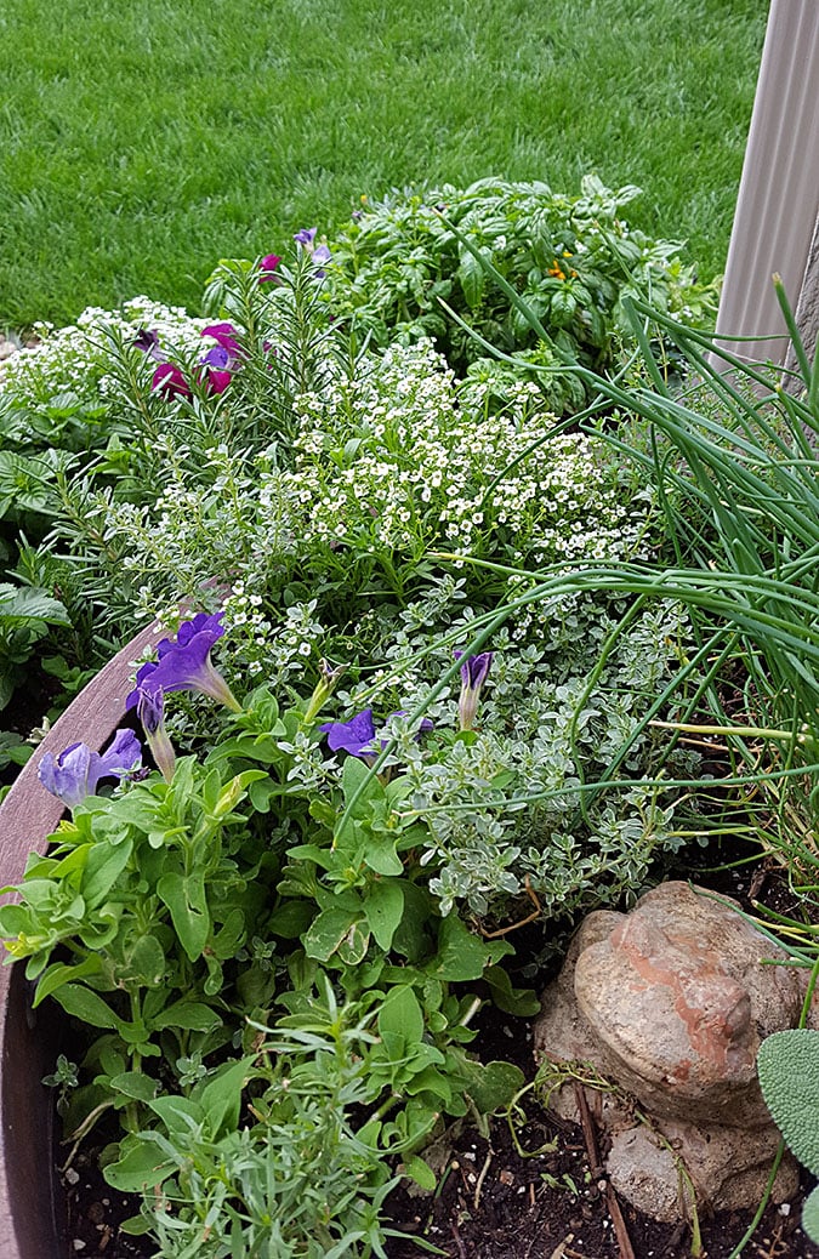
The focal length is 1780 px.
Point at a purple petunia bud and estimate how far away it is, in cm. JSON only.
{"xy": [471, 685], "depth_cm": 88.0}
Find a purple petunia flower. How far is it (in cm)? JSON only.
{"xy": [187, 664], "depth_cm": 90.0}
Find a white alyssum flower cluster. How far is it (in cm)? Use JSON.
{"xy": [449, 470], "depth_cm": 101.2}
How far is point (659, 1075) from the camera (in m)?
0.81
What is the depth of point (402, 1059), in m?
0.81
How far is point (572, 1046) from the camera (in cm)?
88.1
